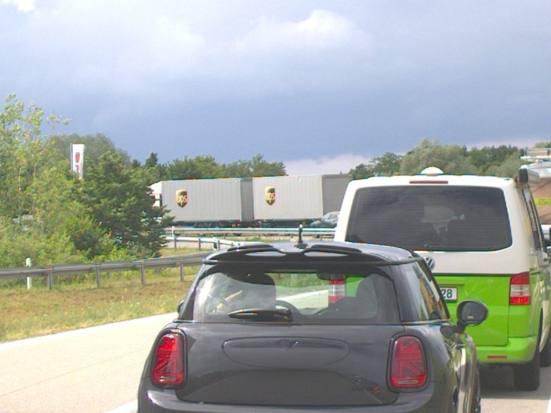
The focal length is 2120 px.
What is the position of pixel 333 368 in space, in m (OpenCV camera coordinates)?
(0.30, 0.83, 11.00)

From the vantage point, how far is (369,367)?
10.9 metres

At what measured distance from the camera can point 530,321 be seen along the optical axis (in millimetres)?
18263

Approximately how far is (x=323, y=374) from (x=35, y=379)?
33.1 feet

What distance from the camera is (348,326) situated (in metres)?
11.0

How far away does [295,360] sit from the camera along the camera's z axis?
11.0m

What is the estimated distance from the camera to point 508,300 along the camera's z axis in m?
18.3

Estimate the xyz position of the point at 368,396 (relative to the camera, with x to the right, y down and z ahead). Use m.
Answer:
(0.48, 0.98, 10.98)

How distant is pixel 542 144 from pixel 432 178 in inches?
636

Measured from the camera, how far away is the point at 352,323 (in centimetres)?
1098

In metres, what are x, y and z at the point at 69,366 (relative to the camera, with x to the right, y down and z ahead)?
(-2.19, 1.69, 22.53)

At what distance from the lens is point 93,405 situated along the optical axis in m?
17.7

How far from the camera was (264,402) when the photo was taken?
11.0m

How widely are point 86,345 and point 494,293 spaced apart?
29.0 feet

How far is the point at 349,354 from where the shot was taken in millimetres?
10859
